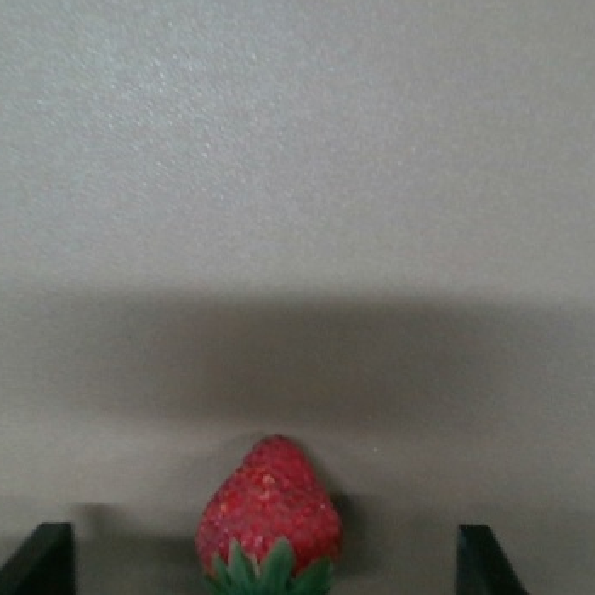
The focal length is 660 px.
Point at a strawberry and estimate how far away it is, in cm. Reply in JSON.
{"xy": [271, 522], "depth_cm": 13.5}
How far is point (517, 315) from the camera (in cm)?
15.8
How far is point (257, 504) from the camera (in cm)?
13.7
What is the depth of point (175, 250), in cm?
15.3
